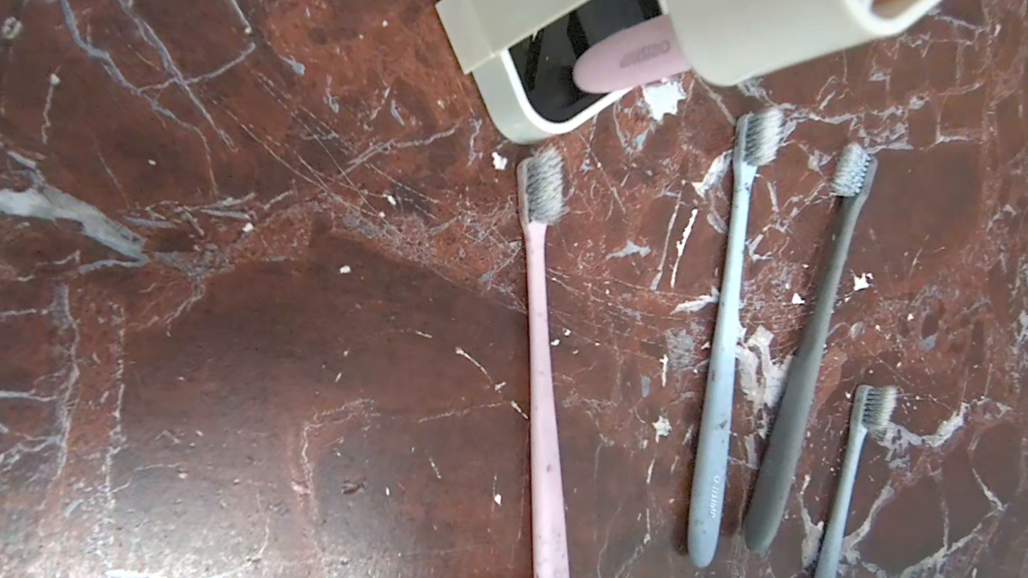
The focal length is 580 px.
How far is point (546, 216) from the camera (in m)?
0.194
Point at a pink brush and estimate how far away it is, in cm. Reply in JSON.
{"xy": [630, 60], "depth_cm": 16.9}
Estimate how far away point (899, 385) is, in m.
0.321
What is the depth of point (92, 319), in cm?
15.3
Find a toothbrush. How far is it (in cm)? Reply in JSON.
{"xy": [852, 177], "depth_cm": 27.1}
